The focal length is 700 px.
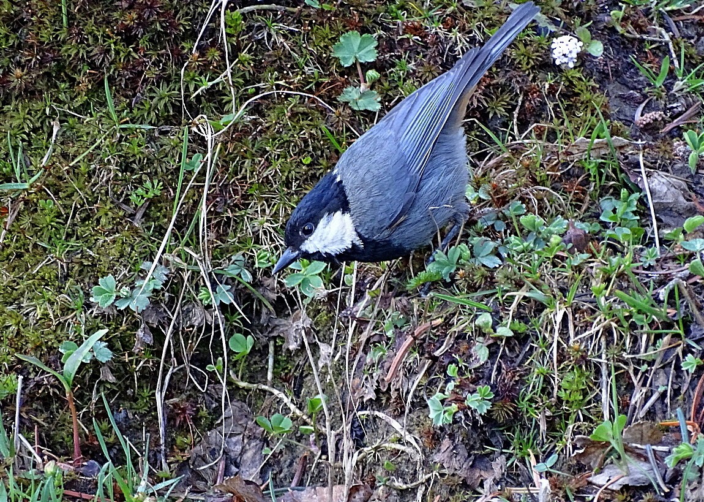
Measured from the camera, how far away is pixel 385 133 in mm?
4297

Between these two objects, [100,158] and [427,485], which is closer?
[427,485]

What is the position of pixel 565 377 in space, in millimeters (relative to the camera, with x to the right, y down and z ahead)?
(1020, 606, 3369)

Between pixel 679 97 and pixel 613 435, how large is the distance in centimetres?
239

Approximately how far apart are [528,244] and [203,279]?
1875 mm

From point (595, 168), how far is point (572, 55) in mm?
869

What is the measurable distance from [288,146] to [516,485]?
96.4 inches

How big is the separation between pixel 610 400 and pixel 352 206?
5.74ft

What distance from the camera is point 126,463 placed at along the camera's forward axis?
3799 mm

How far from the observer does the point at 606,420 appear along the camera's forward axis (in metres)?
3.11

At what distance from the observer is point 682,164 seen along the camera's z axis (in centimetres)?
405

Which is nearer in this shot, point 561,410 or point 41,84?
point 561,410

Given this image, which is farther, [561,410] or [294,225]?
[294,225]

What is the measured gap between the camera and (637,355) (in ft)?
10.8

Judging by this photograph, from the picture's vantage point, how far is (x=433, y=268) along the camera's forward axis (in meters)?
3.95

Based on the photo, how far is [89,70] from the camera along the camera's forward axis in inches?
175

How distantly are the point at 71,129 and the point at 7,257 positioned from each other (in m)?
0.88

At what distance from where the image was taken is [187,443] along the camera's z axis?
3.90m

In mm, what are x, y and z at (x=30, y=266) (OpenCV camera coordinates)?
(-1869, 93, 4102)

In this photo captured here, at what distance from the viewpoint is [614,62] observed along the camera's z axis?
180 inches

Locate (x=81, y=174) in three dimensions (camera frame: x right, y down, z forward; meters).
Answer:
(-1.65, -0.47, 4.30)
